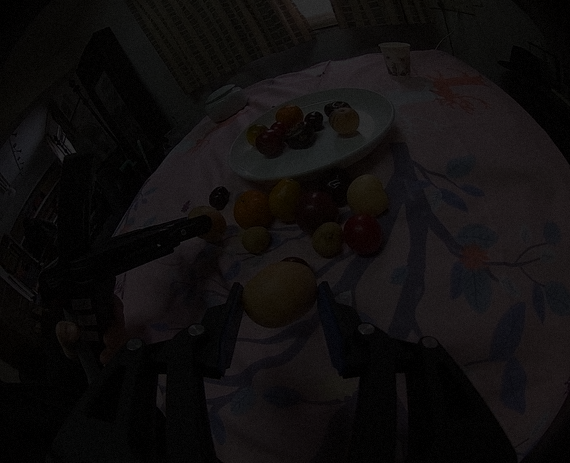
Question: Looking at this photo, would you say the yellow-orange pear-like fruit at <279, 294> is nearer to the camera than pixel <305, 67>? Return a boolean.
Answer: true

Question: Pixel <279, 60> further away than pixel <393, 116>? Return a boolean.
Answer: true

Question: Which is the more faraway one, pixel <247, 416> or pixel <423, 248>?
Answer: pixel <423, 248>

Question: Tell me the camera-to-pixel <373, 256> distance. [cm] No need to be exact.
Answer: 17 cm

